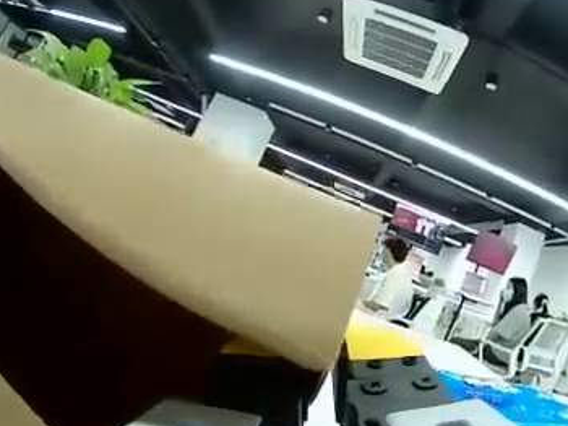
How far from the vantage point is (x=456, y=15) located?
1880mm

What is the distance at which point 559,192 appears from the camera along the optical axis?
340.2 centimetres

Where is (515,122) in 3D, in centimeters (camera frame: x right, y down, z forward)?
(223.0, -81.0, 267.5)

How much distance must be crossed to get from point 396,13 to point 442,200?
3.759m

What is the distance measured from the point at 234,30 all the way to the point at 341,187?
110.21 inches

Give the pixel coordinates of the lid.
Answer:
(153, 218)

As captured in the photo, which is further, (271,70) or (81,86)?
(271,70)

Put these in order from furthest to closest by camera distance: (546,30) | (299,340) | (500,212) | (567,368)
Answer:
(500,212)
(567,368)
(546,30)
(299,340)

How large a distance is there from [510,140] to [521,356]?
2217 millimetres

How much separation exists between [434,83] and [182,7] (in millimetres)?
2733

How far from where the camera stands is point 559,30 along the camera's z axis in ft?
4.802

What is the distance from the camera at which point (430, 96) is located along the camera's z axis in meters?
2.989

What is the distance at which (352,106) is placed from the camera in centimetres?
386.1

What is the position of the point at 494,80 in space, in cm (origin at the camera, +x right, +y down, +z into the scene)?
(173.6, -105.2, 228.5)

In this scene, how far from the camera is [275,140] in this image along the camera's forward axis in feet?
16.836

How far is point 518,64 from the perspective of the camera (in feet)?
6.483

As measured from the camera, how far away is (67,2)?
3.691 metres

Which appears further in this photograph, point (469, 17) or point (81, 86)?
point (469, 17)
